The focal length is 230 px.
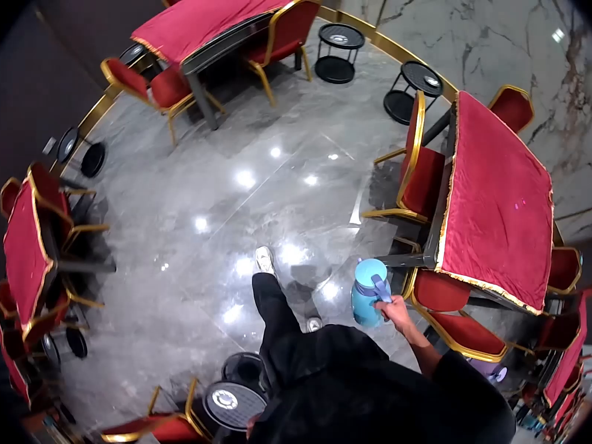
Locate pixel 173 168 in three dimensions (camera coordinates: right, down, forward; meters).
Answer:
(-0.889, -0.385, 1.442)

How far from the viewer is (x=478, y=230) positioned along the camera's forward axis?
0.700m

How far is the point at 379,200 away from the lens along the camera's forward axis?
147.4cm

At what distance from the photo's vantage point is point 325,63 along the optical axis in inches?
61.82

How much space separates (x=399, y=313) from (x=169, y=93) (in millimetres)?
1611

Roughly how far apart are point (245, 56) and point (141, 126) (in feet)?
3.382

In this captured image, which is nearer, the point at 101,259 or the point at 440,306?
the point at 440,306

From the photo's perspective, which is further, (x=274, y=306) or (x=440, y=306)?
(x=440, y=306)

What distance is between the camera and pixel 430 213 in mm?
1112

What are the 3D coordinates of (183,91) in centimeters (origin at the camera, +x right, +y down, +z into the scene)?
(-70.5, -80.7, 111.8)

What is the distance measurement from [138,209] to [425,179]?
6.054 ft

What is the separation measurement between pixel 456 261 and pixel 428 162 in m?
0.602

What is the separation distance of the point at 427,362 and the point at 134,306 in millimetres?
1667

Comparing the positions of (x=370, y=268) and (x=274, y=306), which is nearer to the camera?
(x=370, y=268)

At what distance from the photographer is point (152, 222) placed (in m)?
1.353

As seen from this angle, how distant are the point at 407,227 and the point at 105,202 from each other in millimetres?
2282

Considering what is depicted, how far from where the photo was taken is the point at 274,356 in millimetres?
524

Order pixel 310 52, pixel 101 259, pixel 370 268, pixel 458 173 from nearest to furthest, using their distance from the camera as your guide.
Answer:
pixel 370 268 → pixel 458 173 → pixel 101 259 → pixel 310 52

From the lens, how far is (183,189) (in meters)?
1.417

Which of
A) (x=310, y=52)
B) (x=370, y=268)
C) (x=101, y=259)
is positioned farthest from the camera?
(x=310, y=52)

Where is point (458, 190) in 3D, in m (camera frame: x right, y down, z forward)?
(0.647, -0.124, 0.736)

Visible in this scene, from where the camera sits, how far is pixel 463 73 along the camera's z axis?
44.94 inches

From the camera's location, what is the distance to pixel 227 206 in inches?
56.96
